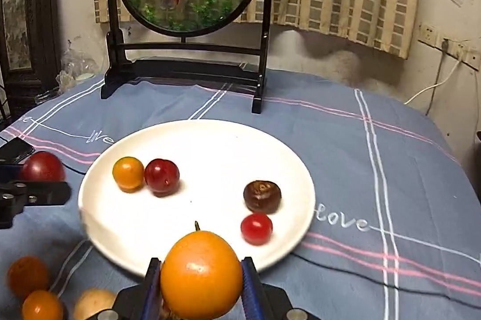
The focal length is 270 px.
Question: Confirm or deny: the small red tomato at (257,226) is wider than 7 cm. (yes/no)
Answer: No.

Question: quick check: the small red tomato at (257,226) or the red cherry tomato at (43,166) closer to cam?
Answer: The red cherry tomato.

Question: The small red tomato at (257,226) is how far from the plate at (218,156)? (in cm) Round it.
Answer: 15 cm.

